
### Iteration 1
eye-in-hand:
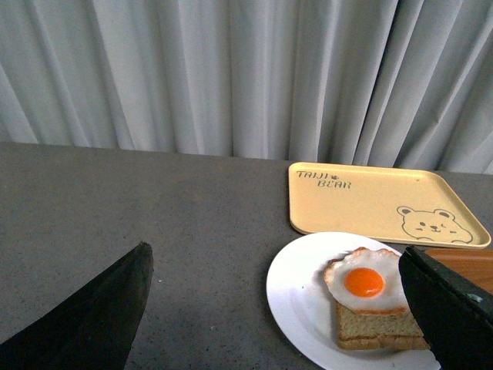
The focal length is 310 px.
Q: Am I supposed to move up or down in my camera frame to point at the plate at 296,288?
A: Shift down.
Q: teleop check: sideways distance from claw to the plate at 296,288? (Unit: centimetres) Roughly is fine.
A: Probably 5 centimeters right.
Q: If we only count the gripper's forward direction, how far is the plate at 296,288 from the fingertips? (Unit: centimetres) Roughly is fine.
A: Roughly 19 centimeters.

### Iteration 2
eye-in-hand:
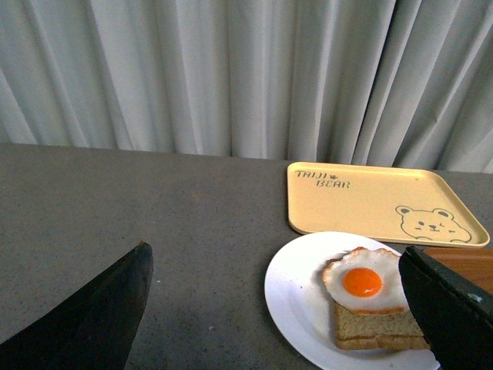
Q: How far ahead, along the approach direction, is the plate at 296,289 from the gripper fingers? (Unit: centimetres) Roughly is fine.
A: The plate at 296,289: 19 centimeters.
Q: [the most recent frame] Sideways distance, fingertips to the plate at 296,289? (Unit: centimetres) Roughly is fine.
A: It comes to 5 centimeters right.
